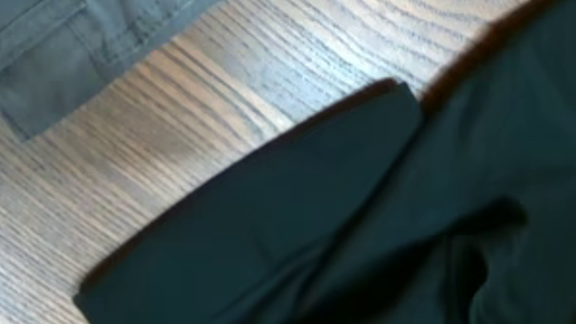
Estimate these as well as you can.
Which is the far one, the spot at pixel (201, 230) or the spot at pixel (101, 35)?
the spot at pixel (201, 230)

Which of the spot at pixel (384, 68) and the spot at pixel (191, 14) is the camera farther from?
the spot at pixel (384, 68)

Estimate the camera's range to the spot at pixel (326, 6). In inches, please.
approximately 12.0 in

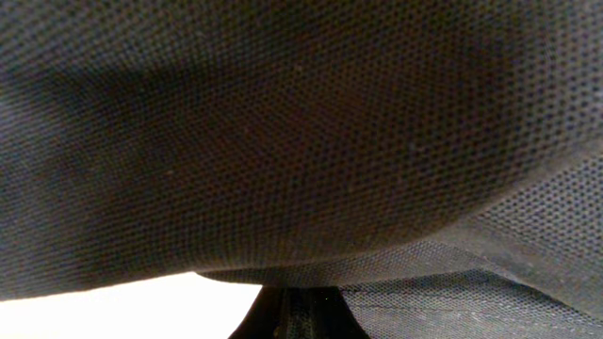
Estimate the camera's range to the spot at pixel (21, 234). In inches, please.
approximately 2.6 in

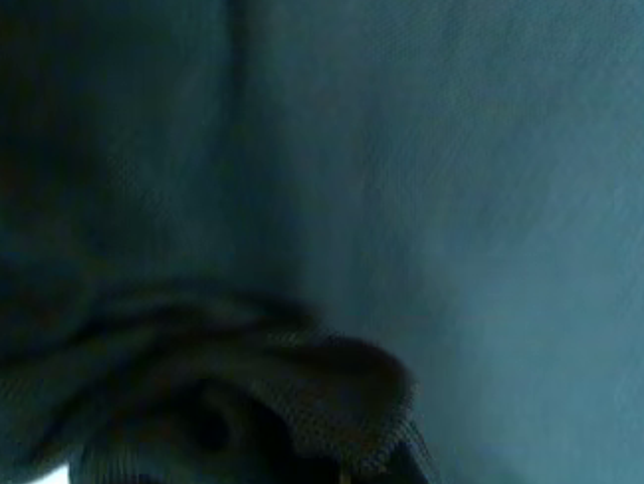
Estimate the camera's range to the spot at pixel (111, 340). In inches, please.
approximately 4.9 in

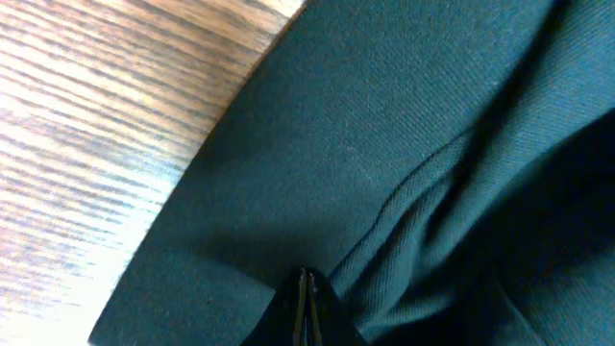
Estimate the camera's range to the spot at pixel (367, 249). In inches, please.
approximately 4.0 in

